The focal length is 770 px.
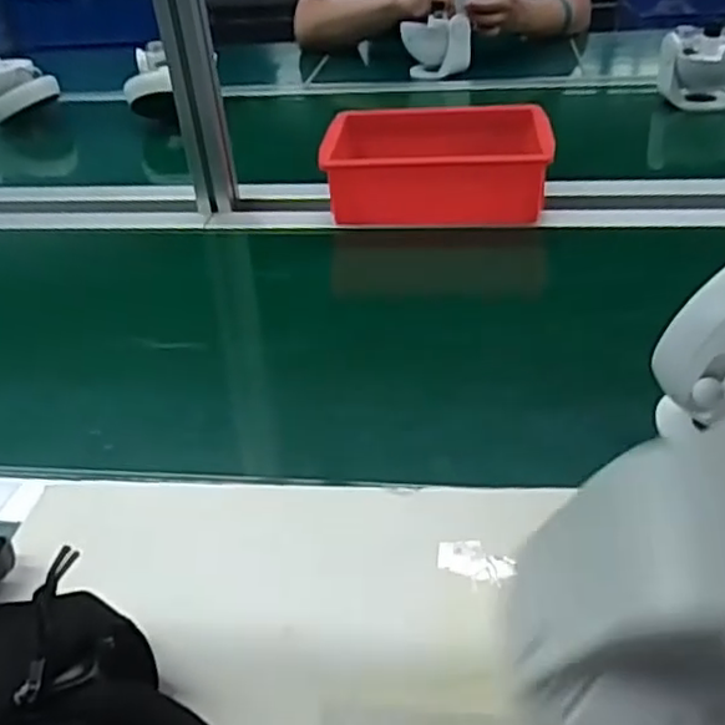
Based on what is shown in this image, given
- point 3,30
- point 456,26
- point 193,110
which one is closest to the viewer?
point 193,110

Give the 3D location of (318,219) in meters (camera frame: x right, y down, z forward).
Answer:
(-0.053, -0.172, 0.927)

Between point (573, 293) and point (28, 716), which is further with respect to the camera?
point (573, 293)

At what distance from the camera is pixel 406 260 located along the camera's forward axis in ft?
3.487

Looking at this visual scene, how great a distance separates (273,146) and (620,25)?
1670 millimetres

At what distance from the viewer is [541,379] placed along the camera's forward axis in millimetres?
1061

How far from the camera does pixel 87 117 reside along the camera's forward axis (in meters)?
1.157

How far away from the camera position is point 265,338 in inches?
41.13

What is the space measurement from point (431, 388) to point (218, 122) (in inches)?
18.66

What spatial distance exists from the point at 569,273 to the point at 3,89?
0.865m

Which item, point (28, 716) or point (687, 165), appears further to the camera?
point (687, 165)

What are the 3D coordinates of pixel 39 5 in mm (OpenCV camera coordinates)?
(-940, -1039, 2260)

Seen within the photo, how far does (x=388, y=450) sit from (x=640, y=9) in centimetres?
210.6

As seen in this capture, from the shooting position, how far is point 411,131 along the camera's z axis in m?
0.902

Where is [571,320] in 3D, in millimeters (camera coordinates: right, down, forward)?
(280, -56, 1025)

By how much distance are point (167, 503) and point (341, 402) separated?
61.0cm

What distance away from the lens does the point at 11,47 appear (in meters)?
2.290

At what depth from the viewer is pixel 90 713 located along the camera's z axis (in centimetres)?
33.2

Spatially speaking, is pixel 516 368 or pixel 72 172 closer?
pixel 516 368

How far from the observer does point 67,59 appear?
239.2cm

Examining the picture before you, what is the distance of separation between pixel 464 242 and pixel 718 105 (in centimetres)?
42.2

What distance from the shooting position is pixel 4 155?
47.55 inches

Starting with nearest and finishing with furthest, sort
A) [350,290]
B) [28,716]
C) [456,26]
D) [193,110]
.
[28,716]
[193,110]
[350,290]
[456,26]
